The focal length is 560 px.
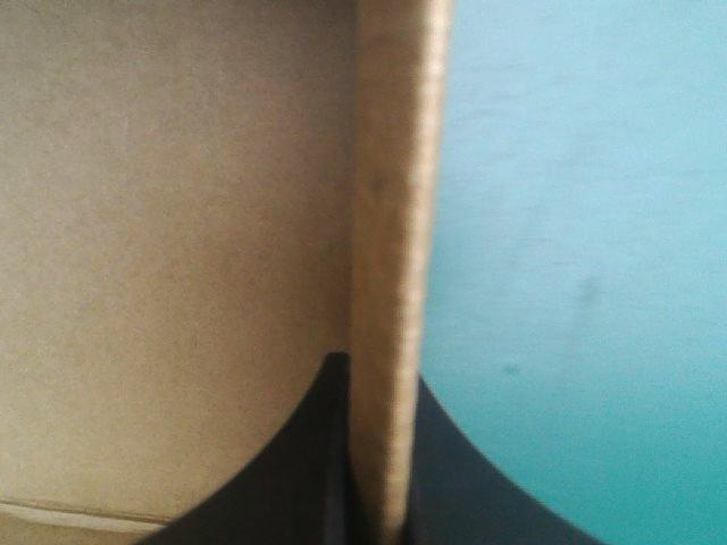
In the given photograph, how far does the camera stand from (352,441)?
3.32 inches

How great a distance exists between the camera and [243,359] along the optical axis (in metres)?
0.16

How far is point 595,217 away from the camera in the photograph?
200mm

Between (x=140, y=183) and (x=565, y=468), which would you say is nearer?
(x=140, y=183)

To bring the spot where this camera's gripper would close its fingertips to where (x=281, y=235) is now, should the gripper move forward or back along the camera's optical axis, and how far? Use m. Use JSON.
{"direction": "forward", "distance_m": 0.031}

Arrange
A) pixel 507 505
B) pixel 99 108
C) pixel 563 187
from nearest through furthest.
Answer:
pixel 507 505, pixel 99 108, pixel 563 187

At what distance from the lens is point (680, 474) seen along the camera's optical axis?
21.8cm

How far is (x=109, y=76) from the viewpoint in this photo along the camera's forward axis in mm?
141

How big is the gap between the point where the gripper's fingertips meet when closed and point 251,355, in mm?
53

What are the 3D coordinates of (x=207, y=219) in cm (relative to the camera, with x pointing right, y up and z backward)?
(-4.2, 0.7, -15.1)

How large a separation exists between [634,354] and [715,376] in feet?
0.11

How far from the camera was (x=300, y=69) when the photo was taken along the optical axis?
0.14 metres

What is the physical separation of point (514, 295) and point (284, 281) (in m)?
0.09

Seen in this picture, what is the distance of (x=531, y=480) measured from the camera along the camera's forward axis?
217mm

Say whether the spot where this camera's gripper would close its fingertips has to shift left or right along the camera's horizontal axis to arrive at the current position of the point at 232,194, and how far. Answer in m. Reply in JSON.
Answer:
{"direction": "left", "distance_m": 0.036}

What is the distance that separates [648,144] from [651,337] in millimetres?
71

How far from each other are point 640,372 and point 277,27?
0.18 metres

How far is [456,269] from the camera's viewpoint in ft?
0.66

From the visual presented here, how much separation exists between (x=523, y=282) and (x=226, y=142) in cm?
11.7

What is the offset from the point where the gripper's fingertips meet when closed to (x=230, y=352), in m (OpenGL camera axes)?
(-0.040, 0.001, -0.040)

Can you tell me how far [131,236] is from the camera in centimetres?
15.2

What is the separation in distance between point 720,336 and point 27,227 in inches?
9.20

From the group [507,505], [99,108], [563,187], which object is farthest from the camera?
[563,187]

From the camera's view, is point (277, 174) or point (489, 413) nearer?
point (277, 174)

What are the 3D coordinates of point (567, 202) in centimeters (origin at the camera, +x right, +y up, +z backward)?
(7.2, 1.5, -19.9)

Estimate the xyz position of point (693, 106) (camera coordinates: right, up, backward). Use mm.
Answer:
(113, 48, -194)
